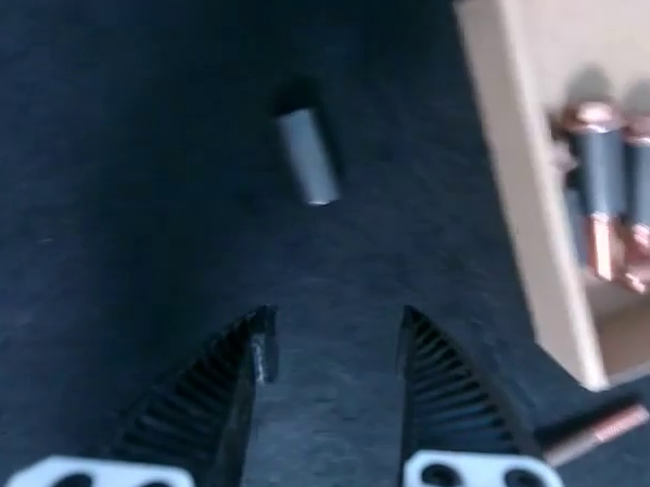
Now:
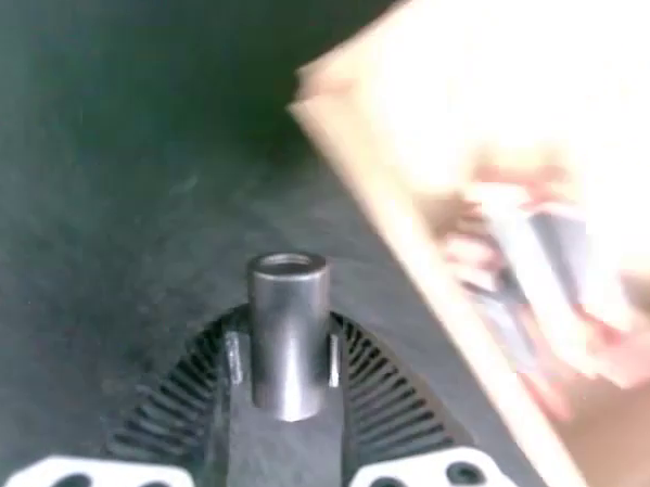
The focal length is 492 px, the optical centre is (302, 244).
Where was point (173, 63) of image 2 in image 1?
out of view
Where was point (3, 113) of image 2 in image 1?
out of view
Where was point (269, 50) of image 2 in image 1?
out of view
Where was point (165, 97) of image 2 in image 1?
out of view
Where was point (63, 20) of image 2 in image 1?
out of view
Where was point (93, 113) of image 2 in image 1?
out of view
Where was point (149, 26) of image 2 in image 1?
out of view
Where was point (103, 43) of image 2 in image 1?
out of view
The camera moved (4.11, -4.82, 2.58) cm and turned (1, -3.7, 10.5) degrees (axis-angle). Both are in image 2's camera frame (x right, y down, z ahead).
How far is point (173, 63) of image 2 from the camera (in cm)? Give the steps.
Match in image 1: out of view, so can't triangulate
Estimated depth ~ 16.1 cm
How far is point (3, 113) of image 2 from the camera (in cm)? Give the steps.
Match in image 1: out of view, so can't triangulate
Estimated depth ~ 15.9 cm
